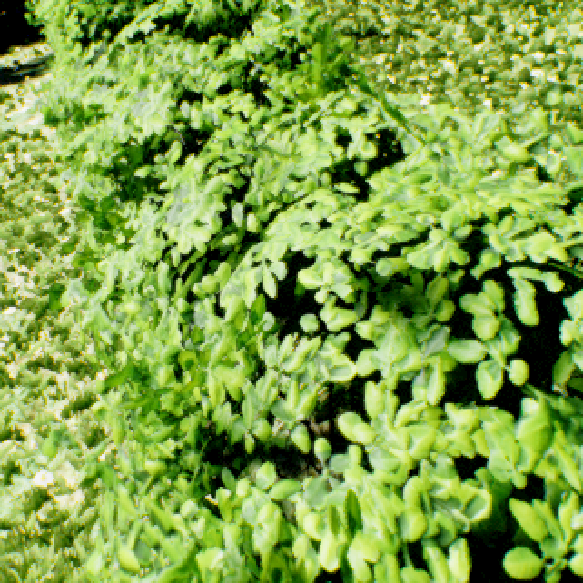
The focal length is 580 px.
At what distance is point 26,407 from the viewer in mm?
2661

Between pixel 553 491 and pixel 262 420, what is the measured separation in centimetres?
49

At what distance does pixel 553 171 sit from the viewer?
4.26ft

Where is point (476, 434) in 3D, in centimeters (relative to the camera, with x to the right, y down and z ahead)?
(32, 25, 109)

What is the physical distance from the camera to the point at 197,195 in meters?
1.38

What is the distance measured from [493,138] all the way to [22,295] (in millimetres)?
2928

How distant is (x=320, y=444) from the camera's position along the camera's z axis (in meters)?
1.02

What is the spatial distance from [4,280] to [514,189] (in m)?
3.19

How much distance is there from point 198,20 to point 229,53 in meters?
1.05

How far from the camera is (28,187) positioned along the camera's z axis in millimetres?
4183

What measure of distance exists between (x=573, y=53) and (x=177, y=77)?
4.18 meters

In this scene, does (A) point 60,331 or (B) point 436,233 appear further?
(A) point 60,331

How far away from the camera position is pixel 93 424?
247 cm

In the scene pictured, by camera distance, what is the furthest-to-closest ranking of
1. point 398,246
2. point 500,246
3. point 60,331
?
point 60,331
point 398,246
point 500,246

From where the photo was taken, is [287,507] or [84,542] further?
[287,507]

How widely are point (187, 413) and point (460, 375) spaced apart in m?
0.56

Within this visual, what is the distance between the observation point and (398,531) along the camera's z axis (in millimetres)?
884

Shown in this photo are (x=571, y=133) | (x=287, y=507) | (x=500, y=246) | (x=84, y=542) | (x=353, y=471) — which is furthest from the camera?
(x=287, y=507)

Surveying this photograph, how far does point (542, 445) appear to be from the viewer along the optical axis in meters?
0.66

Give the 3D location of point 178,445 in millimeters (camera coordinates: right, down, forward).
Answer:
(-233, 309, 1152)

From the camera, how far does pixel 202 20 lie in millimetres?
2975

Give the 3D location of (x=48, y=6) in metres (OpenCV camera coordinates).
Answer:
(-1.36, -1.58, 3.02)

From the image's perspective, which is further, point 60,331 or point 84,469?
point 60,331
